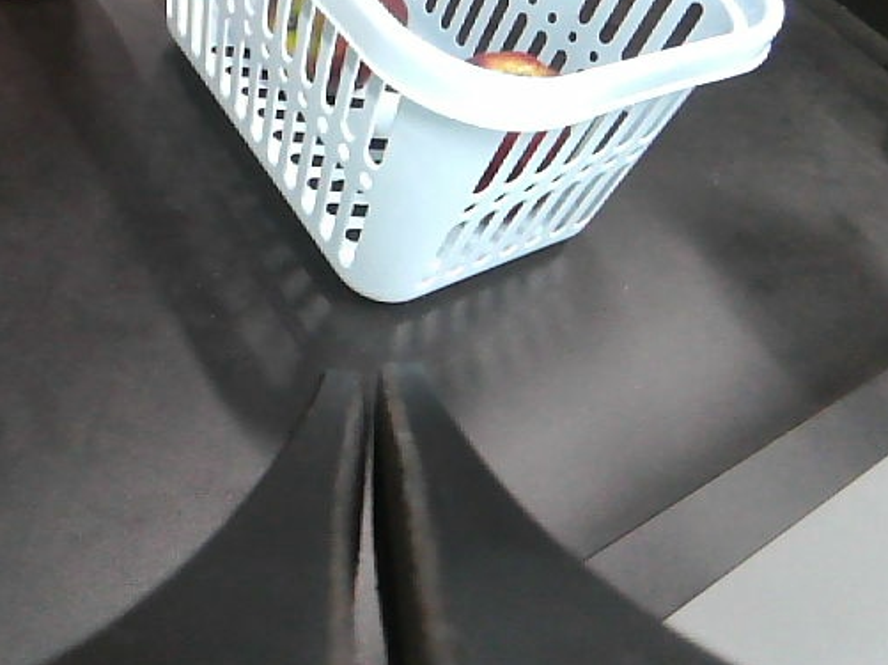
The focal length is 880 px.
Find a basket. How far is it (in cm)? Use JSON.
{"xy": [431, 167], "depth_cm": 31.6}
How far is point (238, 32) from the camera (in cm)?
39.3
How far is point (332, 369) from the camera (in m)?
0.366
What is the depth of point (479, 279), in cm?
42.2
